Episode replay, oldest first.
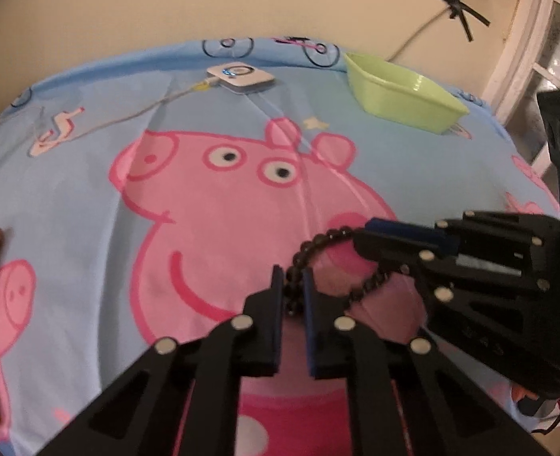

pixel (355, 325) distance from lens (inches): 3.0
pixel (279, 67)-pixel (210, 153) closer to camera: pixel (210, 153)
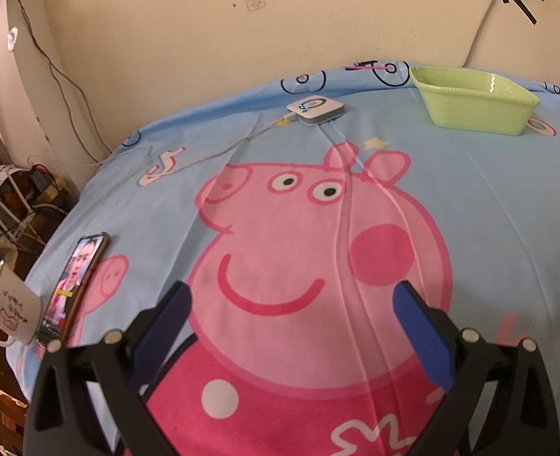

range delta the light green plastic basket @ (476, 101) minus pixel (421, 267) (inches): 1.9
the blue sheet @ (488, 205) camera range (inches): 5.4
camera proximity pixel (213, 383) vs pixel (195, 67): pixel (213, 383)
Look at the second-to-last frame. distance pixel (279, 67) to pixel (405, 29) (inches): 11.4
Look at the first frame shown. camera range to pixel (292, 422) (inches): 3.5
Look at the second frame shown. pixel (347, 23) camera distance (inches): 12.1
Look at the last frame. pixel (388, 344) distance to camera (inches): 4.1
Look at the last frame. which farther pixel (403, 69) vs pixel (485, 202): pixel (403, 69)
